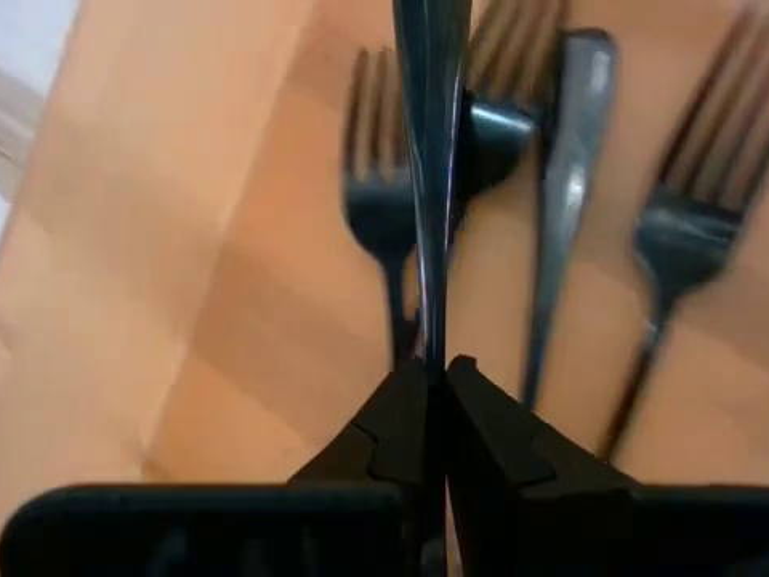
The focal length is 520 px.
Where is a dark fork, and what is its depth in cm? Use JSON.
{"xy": [752, 93], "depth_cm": 14.1}
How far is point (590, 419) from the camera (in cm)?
14.3
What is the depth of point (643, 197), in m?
0.14
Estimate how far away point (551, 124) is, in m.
0.15
